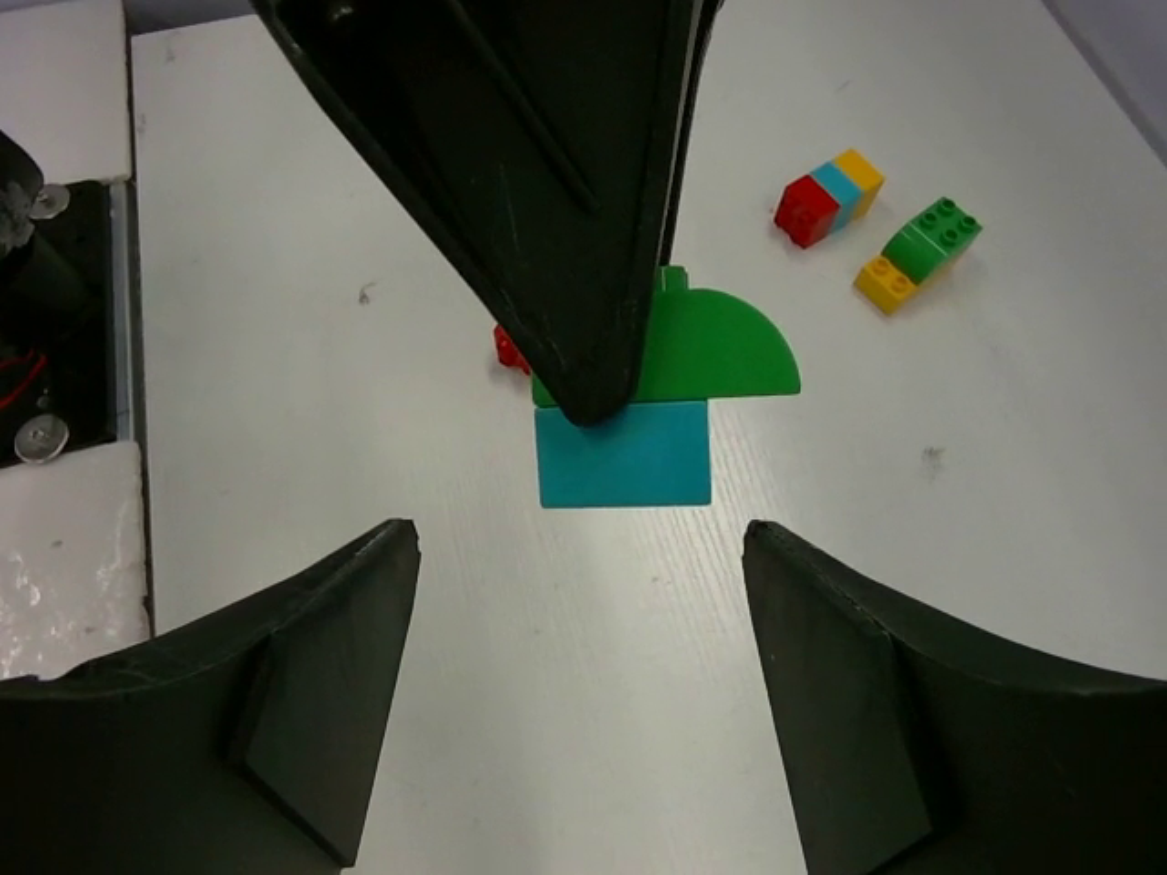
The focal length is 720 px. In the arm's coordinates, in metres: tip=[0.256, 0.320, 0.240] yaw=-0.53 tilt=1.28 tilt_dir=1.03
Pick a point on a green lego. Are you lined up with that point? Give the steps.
Green lego: pixel (941, 232)
Going straight down, the gripper lands at: (577, 535)
Error right in the picture ≈ 0.221 m
Error up in the picture ≈ 0.243 m
Picture right, in the arm's axes = (cos(yaw), sin(yaw)) = (cos(-0.53), sin(-0.53)) = (0.863, -0.506)
Picture up, in the arm's axes = (-sin(yaw), cos(yaw)) = (0.506, 0.863)
Move = error right × picture right + error up × picture up = 0.221 × (0.863, -0.506) + 0.243 × (0.506, 0.863) = (0.314, 0.098) m
Target = tip + move = (0.256, 0.320) + (0.314, 0.098) = (0.570, 0.418) m
Distance to move = √(0.314² + 0.098²) = 0.329 m
Lined up (within 0.02 m)? 0.329 ≥ 0.02, so no
